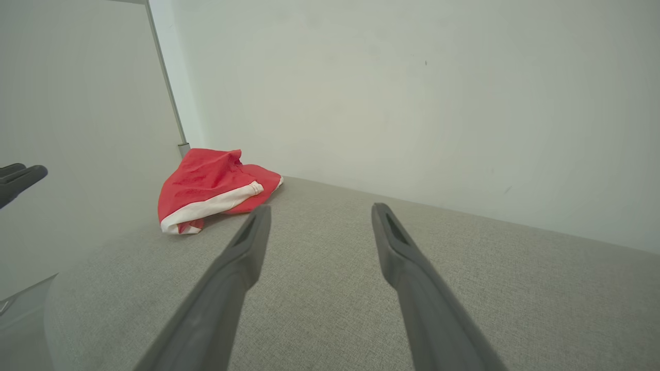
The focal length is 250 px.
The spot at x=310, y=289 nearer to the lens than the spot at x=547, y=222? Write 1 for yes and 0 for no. 1
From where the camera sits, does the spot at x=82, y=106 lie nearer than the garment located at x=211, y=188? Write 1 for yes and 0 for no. 0
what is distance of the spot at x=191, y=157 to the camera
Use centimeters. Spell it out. Forty-eight centimetres
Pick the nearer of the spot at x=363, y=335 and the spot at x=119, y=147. The spot at x=363, y=335
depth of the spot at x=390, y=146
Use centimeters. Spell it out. Sixty-two centimetres
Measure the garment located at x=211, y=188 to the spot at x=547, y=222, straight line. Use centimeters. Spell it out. Sixty-four centimetres
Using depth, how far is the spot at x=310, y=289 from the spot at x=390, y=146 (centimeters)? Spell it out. Forty-five centimetres
